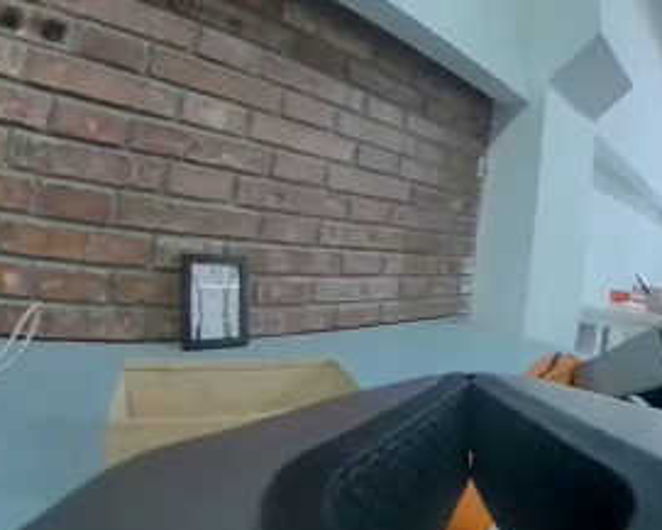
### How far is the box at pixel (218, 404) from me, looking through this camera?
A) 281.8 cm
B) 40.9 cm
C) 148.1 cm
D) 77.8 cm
B

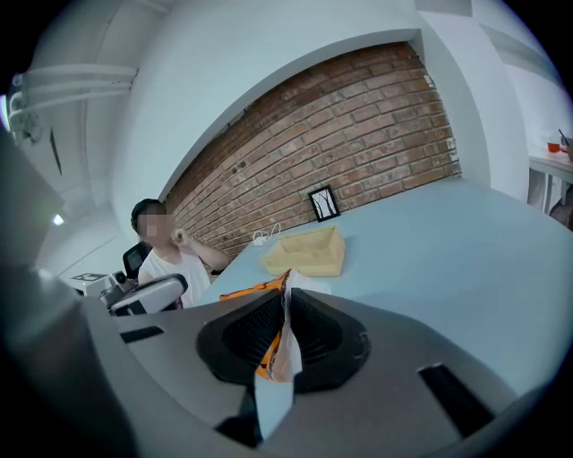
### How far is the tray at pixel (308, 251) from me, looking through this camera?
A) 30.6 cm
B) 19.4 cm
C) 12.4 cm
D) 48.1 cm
A

